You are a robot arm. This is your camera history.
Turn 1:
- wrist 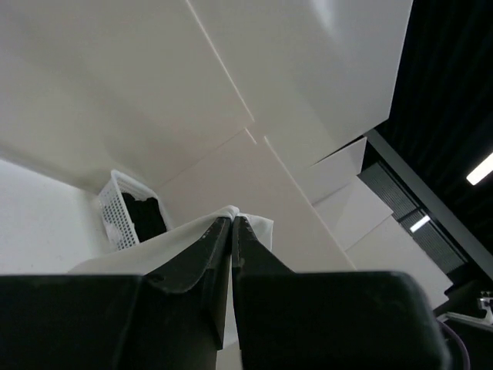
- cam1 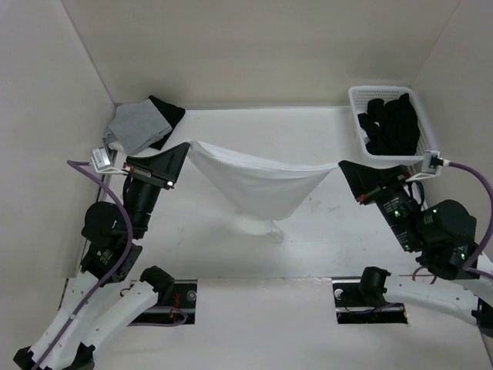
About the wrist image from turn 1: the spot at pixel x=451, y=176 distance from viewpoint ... 12 feet
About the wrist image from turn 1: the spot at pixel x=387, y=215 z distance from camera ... 7 feet
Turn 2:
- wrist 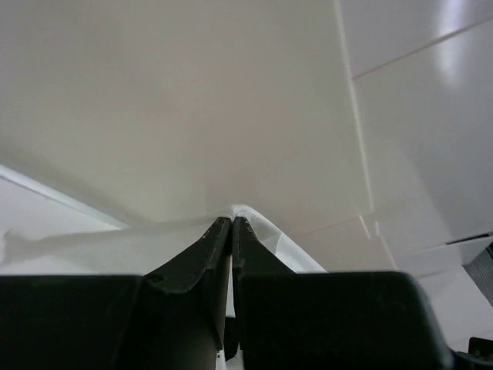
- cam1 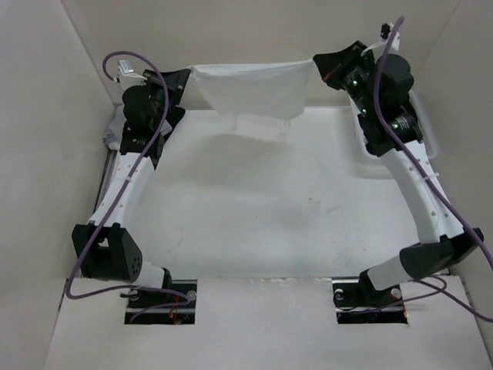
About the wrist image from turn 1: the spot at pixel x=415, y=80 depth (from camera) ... 10 feet
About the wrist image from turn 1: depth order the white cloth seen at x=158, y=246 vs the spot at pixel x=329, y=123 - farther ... The spot at pixel x=329, y=123
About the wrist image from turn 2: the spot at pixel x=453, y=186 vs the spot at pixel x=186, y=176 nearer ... The spot at pixel x=186, y=176
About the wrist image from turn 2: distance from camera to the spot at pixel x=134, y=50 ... 1 foot
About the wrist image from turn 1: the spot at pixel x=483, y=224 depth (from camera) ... 12 feet
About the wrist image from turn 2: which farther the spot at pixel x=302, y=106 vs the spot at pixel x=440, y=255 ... The spot at pixel x=440, y=255
